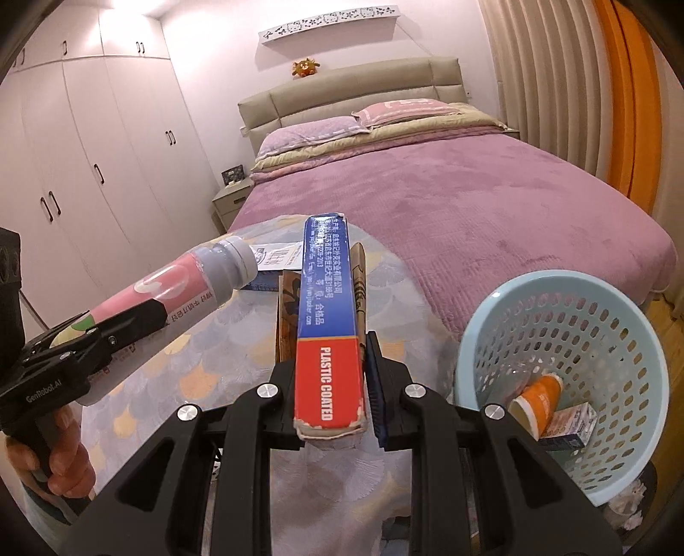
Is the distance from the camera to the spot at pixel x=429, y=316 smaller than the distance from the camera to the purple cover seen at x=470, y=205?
yes
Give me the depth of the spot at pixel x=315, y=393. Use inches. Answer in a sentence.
In camera coordinates, the spot at pixel x=315, y=393 has a depth of 2.6 inches.
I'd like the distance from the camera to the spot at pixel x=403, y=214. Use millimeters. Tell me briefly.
The spot at pixel x=403, y=214 sits 779 millimeters from the camera.
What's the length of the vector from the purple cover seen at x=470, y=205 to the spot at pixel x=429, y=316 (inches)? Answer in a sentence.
Measured point to point, the purple cover seen at x=470, y=205 and the spot at pixel x=429, y=316 are 24.7 inches apart.
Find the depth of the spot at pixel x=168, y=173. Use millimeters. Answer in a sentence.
The estimated depth of the spot at pixel x=168, y=173 from the camera is 1494 millimeters.
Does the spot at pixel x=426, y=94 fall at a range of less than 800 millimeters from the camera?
no
